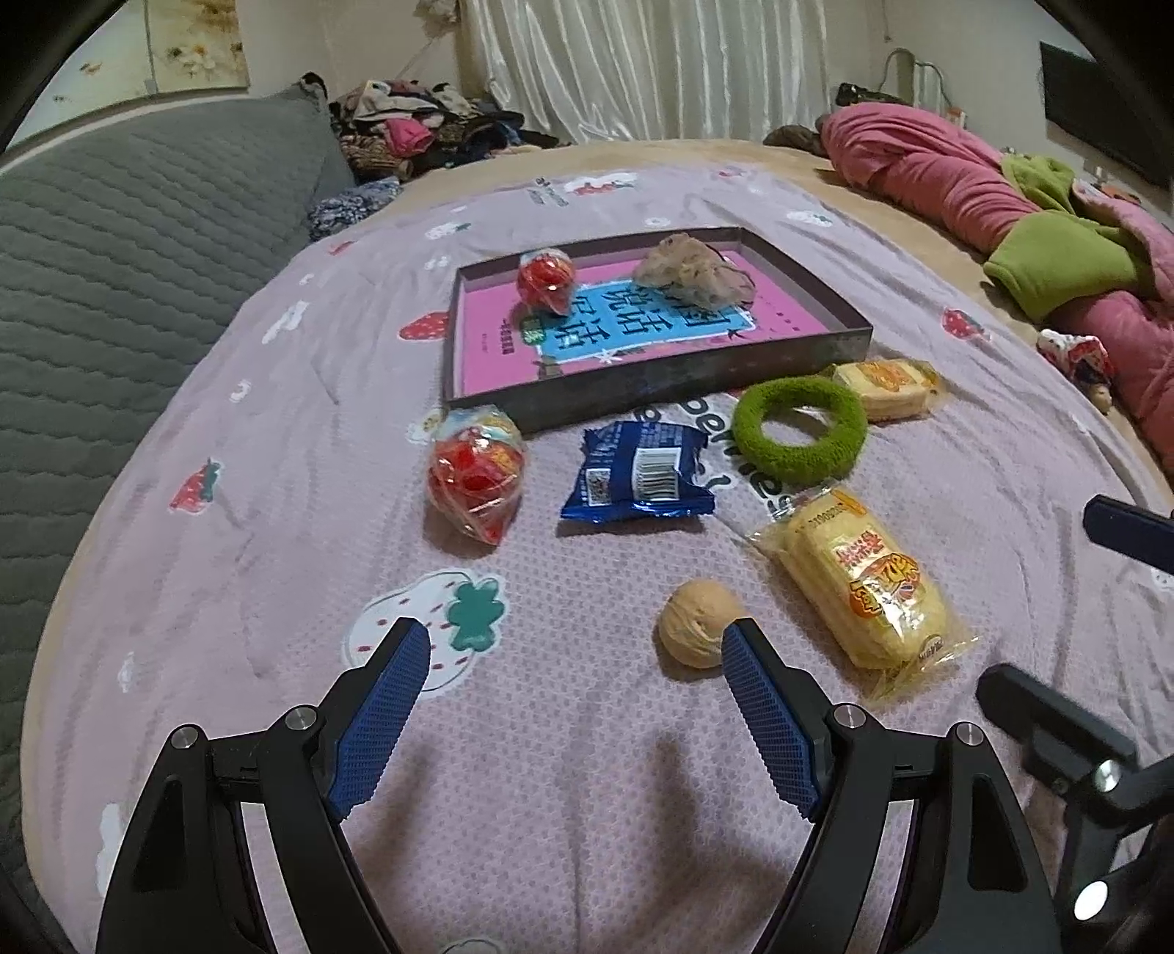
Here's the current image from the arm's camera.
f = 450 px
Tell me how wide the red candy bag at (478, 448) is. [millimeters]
44 millimeters.

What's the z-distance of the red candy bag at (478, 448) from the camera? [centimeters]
20.3 centimeters.

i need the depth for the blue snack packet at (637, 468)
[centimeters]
21.0 centimeters.

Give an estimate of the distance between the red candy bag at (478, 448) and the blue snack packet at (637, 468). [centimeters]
7.4 centimeters.

